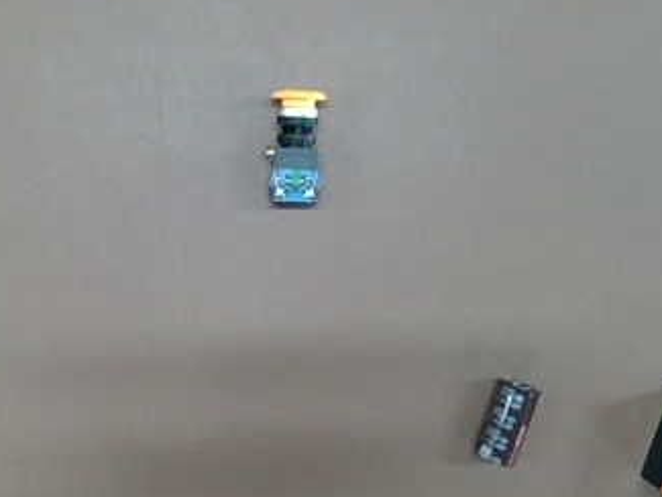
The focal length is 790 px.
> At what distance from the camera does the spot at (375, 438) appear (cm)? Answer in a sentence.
It's about 61.6 cm away.
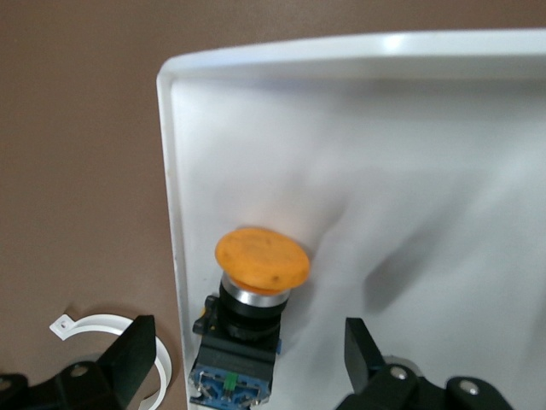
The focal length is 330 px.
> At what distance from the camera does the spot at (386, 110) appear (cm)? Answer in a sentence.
It's about 14.1 cm away.
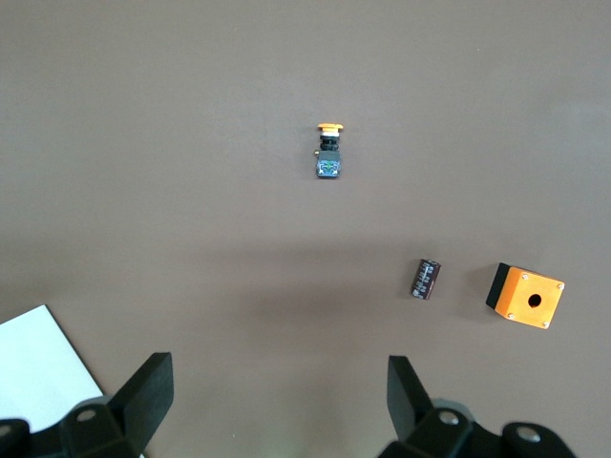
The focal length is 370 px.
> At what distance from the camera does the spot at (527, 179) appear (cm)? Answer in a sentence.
It's about 59.3 cm away.
